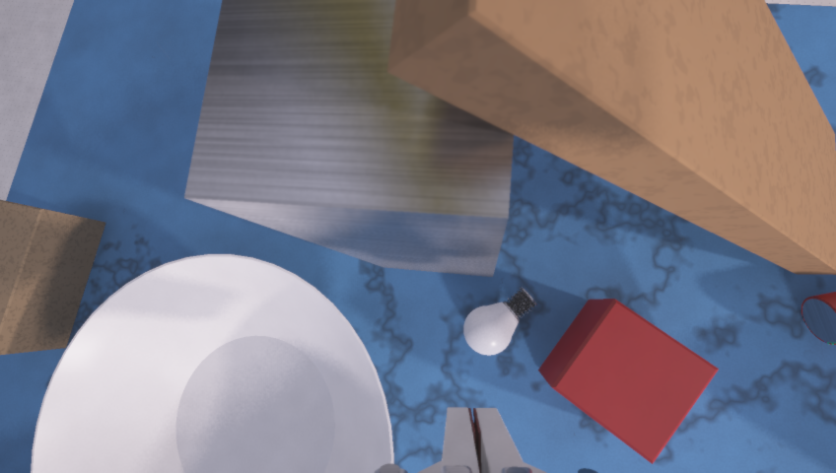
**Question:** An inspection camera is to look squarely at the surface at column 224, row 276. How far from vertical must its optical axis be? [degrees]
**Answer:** about 49°

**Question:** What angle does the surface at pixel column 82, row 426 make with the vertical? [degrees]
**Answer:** about 43°

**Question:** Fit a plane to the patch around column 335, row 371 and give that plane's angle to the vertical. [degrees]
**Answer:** about 47°

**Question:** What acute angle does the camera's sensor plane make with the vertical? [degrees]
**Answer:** about 77°

